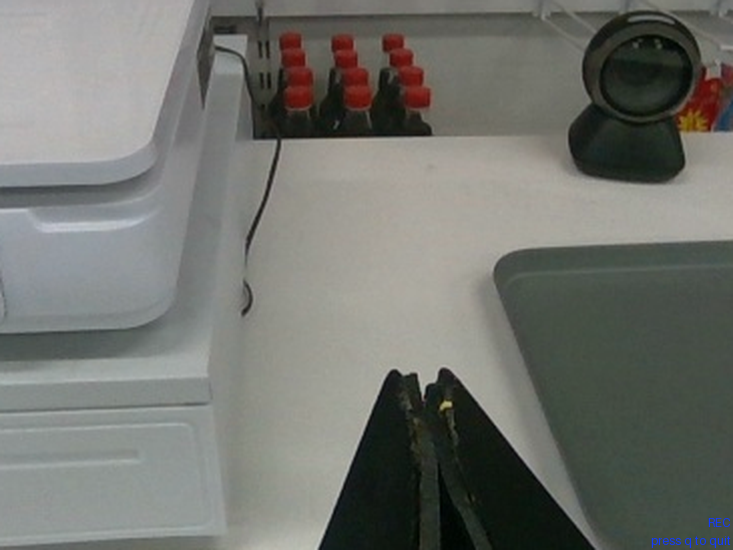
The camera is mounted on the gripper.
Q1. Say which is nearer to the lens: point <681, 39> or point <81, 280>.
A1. Should be point <81, 280>.

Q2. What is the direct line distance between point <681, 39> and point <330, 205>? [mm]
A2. roughly 305 mm

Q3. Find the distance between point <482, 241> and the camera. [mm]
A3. 606 mm, roughly.

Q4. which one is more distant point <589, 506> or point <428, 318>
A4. I'd go with point <428, 318>.

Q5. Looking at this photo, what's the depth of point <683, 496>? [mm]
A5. Close to 409 mm.

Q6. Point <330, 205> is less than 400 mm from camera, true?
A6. no

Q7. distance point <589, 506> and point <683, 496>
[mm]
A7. I'd say 52 mm.

